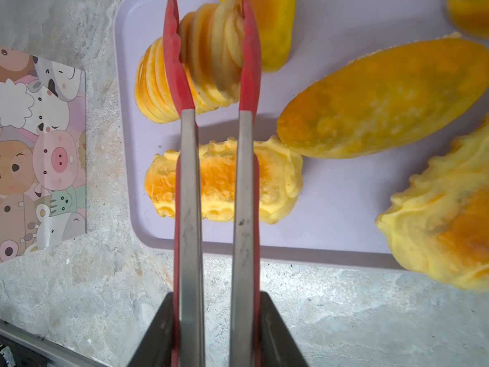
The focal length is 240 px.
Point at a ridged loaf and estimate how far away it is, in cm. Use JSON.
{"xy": [212, 59], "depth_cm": 12.7}
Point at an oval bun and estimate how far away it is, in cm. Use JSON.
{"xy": [384, 100], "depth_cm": 14.1}
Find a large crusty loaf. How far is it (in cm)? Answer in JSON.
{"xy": [488, 197], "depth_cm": 13.2}
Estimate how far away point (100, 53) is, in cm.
30.9
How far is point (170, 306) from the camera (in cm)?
8.1
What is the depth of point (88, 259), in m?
0.339
